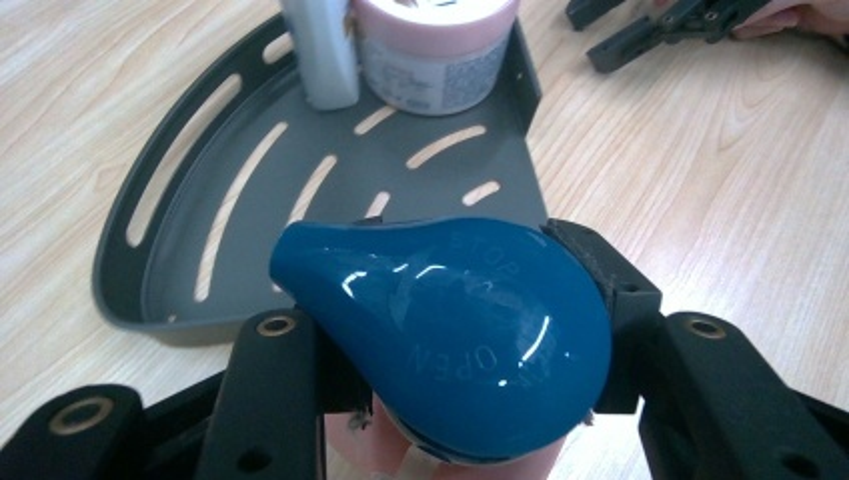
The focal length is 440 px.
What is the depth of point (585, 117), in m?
0.28
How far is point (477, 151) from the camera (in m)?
0.27
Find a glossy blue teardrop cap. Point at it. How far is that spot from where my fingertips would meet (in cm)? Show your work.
Where the fingertips would meet: at (461, 269), depth ≈ 11.4 cm
Glossy blue teardrop cap: at (455, 303), depth ≈ 7.2 cm
Ahead = object depth - fingertip depth = 7.2 - 11.4 = -4.2 cm
Right of the fingertips ≈ -0.4 cm
Down from the fingertips ≈ 0.3 cm
Total distance = sqrt(ahead^2 + right^2 + down^2) = sqrt((-4.2)^2 + (-0.4)^2 + 0.3^2) = 4.2 cm
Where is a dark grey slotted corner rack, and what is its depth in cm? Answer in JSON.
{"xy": [145, 275], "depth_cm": 22.3}
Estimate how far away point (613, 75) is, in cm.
29.7
